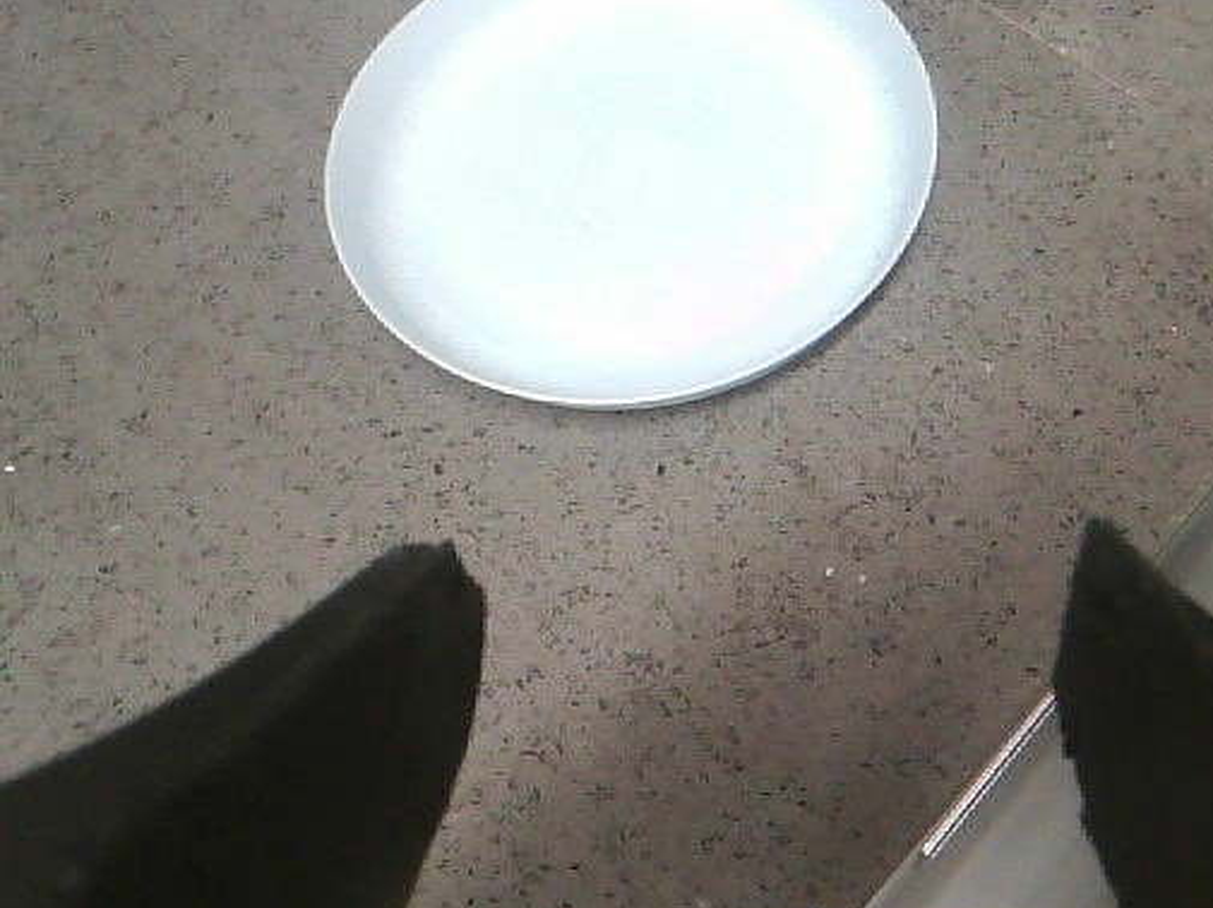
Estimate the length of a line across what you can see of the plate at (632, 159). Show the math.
Physical size ≈ 18.2 cm
Edge pixels: (327, 163), (933, 163)
Size in the image = 933 - 327 = 606 px
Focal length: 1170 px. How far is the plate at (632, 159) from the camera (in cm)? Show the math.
Depth = focal length · physical size / size in the image = 1170 · 18.2 / 606 = 35.1 cm
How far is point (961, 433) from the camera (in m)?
0.322
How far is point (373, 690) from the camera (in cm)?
9.4
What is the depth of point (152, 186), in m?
0.383
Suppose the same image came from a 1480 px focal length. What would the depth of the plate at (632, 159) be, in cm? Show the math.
Depth = focal length · physical size / size in the image = 1480 · 18.2 / 606 = 44.4 cm
